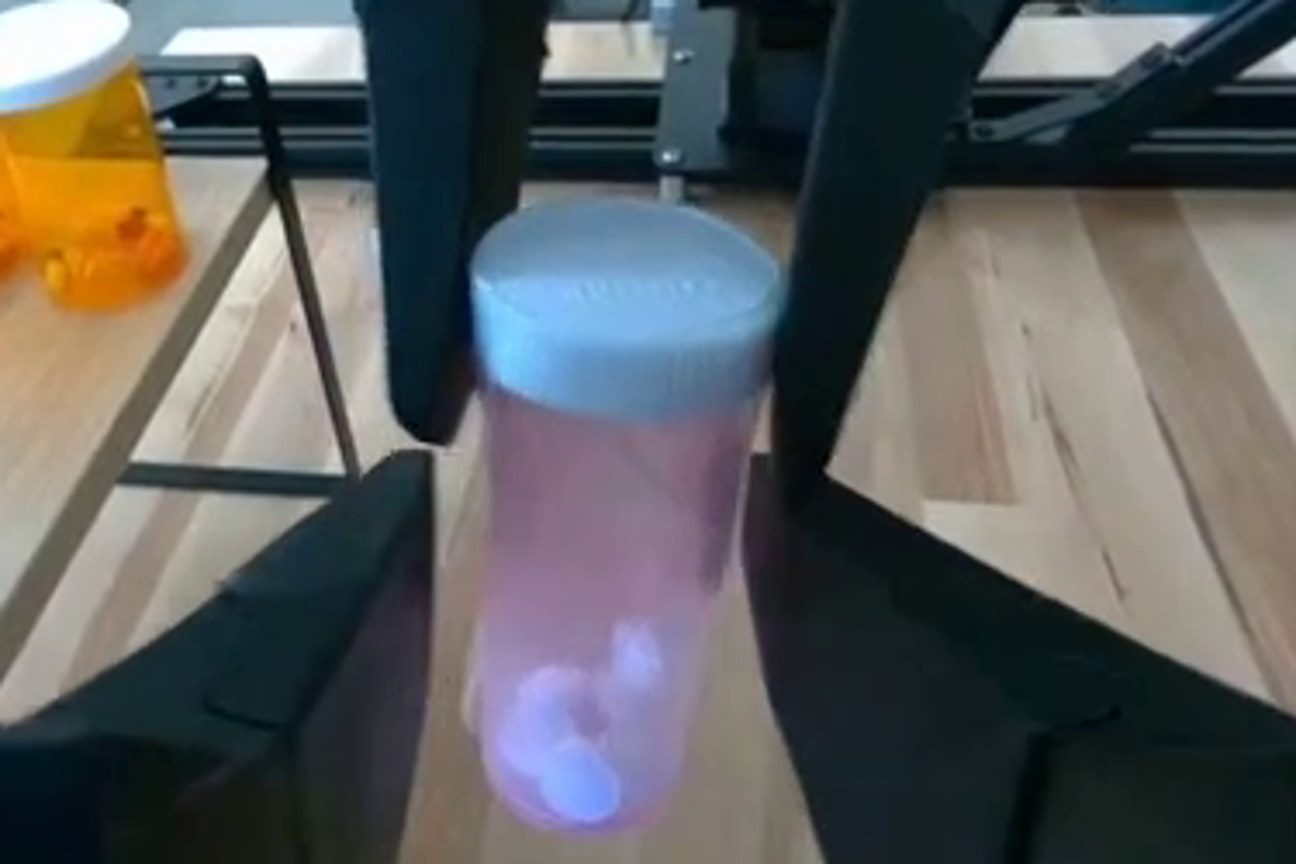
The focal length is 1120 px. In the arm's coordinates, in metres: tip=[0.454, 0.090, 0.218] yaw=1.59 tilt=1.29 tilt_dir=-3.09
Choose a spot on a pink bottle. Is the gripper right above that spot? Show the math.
Pink bottle: pixel (627, 292)
Spot straight below the gripper: (611, 508)
Offset right in the picture ≈ 0.003 m
Offset up in the picture ≈ 0.004 m
Picture right, in the arm's axes = (cos(yaw), sin(yaw)) = (cos(1.59), sin(1.59)) = (-0.019, 1.000)
Picture up, in the arm's axes = (-sin(yaw), cos(yaw)) = (-1.000, -0.019)
Move = offset right × picture right + offset up × picture up = 0.003 × (-0.019, 1.000) + 0.004 × (-1.000, -0.019) = (-0.004, 0.003) m
New position = tip + move = (0.454, 0.090) + (-0.004, 0.003) = (0.450, 0.093) m
Length of the move = √((-0.004)² + 0.003²) = 0.005 m
Lined up (within 0.02 m)? 0.005 < 0.02, so yes
